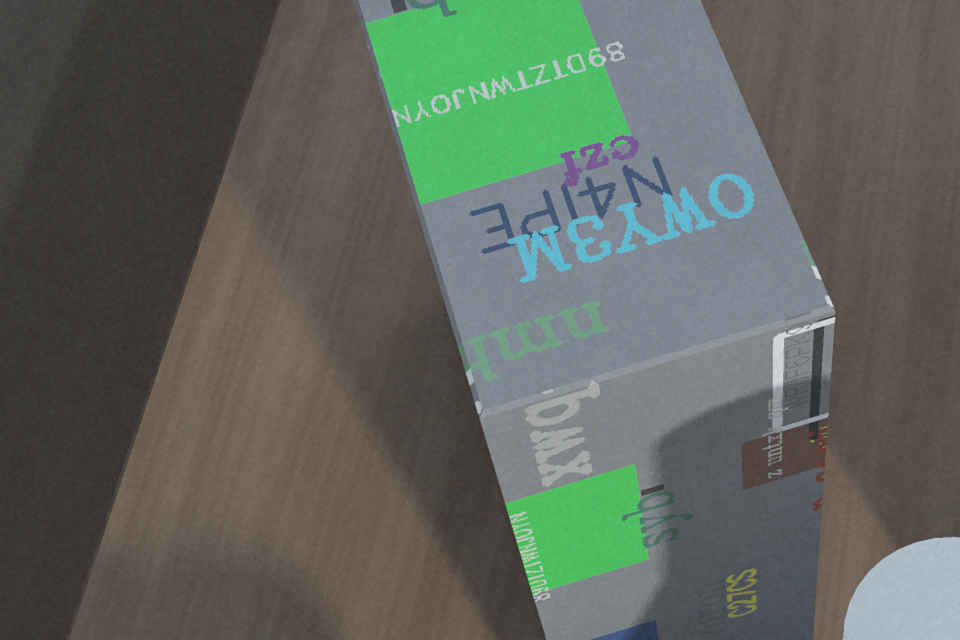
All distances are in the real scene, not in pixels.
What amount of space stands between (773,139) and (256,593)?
0.208 meters

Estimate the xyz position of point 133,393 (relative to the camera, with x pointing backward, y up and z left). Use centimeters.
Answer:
(-85.9, -3.5, 16.4)

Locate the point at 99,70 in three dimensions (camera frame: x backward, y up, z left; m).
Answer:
(-0.783, 0.107, 0.164)

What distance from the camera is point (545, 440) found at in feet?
0.904

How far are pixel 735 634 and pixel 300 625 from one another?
0.166 meters

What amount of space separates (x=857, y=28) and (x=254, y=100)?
0.640 feet

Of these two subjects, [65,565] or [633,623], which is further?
[65,565]

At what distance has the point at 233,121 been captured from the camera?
3.096 feet

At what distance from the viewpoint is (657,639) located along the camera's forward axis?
36.1 centimetres

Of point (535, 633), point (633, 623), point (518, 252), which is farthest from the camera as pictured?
point (535, 633)

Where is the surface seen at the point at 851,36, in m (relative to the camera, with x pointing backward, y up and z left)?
(-0.574, 0.089, -0.117)

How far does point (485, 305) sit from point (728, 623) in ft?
0.398

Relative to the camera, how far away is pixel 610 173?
0.923 feet

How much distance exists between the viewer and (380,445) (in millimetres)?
525

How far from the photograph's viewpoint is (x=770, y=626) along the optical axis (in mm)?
372

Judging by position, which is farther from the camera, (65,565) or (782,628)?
(65,565)

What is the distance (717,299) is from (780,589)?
10.7 centimetres

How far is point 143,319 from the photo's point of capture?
2.823ft

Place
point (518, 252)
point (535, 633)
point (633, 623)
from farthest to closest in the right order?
point (535, 633), point (633, 623), point (518, 252)

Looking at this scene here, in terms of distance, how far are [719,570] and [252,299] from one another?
250mm

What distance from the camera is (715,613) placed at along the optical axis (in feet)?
1.172

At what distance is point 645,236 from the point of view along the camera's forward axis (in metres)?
0.275
